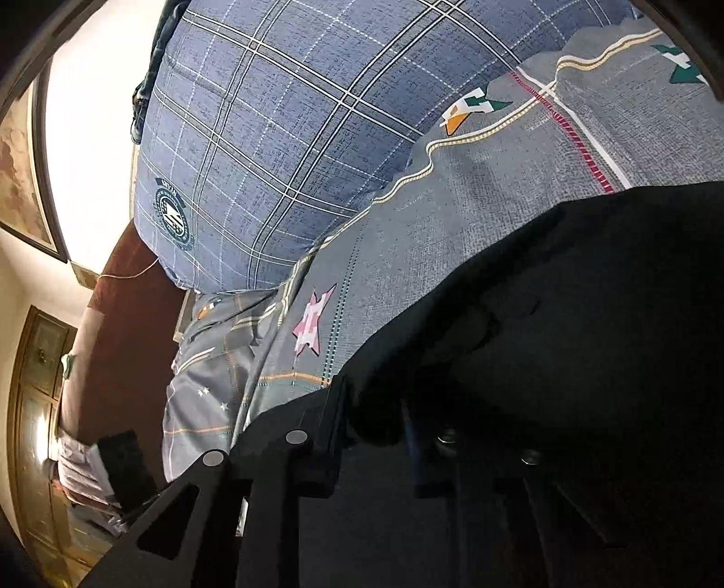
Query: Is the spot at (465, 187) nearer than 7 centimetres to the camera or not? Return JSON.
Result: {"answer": false}
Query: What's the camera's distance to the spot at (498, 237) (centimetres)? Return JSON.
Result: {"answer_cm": 13.1}
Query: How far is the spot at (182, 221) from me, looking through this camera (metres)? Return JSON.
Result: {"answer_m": 0.459}
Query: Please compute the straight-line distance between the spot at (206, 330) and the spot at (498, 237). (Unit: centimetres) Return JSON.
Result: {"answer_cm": 61.3}
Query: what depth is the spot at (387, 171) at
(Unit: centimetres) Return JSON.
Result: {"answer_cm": 32.2}
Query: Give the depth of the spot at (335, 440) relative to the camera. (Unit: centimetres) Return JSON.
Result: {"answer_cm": 8.2}
